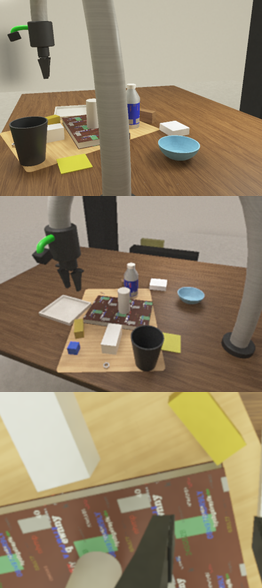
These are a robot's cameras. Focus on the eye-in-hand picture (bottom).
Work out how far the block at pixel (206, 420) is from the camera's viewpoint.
25.7cm.
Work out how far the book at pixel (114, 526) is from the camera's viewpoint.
32.1cm.
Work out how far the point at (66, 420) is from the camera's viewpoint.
26.5cm.
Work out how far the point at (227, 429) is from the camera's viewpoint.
25.7cm.
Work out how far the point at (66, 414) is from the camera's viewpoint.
26.8cm.
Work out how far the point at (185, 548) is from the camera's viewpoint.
32.3cm.
